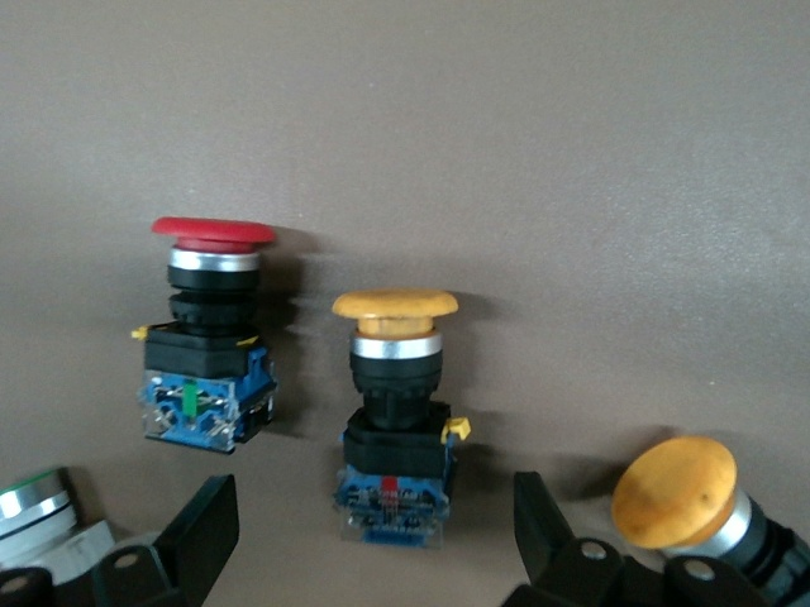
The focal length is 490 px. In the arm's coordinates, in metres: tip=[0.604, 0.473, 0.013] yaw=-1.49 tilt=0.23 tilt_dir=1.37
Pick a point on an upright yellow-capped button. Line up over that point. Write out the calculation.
Upright yellow-capped button: at (394, 378)
Spot straight below the gripper: (375, 483)
Offset right in the image ≈ 0.011 m
Offset up in the image ≈ 0.039 m
Image right, in the arm's axes = (cos(yaw), sin(yaw)) = (cos(-1.49), sin(-1.49)) = (0.081, -0.997)
Image up, in the arm's axes = (-sin(yaw), cos(yaw)) = (0.997, 0.081)
Move = offset right × image right + offset up × image up = 0.011 × (0.081, -0.997) + 0.039 × (0.997, 0.081) = (0.040, -0.008) m
Goal = tip + move = (0.604, 0.473) + (0.040, -0.008) = (0.644, 0.465) m
Distance to move = √(0.040² + (-0.008)²) = 0.041 m
Lined up before moving (within 0.02 m)? 0.041 ≥ 0.02, so no
